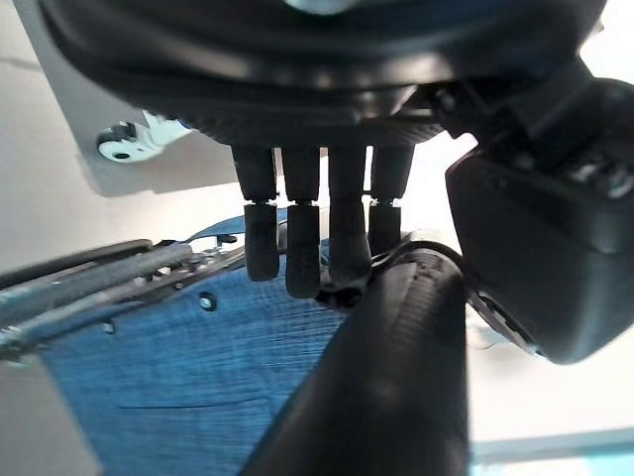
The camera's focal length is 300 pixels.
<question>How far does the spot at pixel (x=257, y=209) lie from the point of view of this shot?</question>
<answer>The depth is 13.7 cm.</answer>
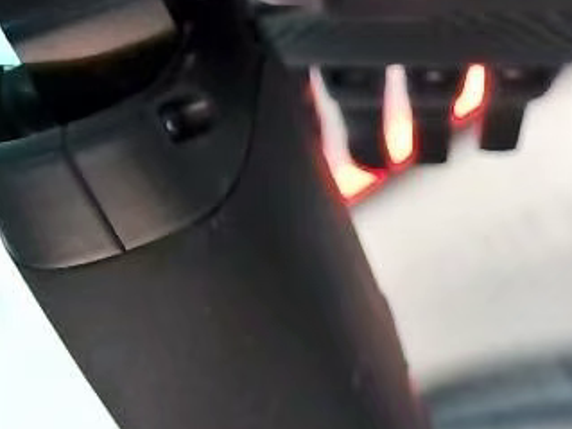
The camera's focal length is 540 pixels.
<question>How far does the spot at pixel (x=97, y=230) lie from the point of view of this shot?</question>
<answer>The depth is 6.8 cm.</answer>
